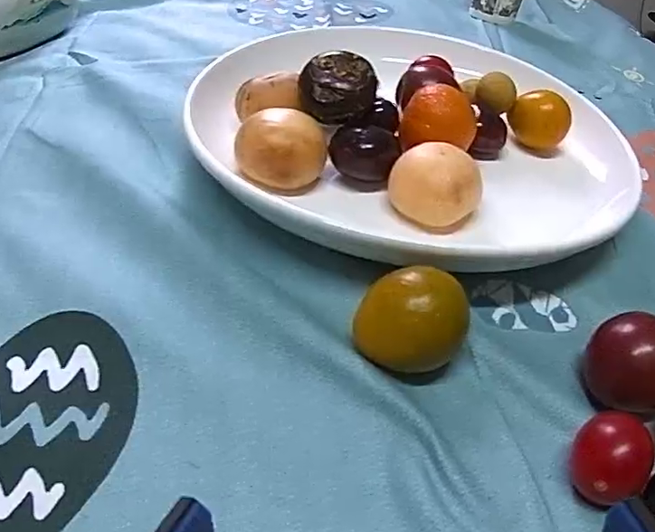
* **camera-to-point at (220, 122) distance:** 296 mm
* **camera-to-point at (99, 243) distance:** 243 mm
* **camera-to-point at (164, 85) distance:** 369 mm
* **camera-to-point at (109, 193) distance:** 272 mm
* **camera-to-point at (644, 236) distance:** 286 mm
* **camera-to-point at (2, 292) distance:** 218 mm
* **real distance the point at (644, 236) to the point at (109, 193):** 296 mm
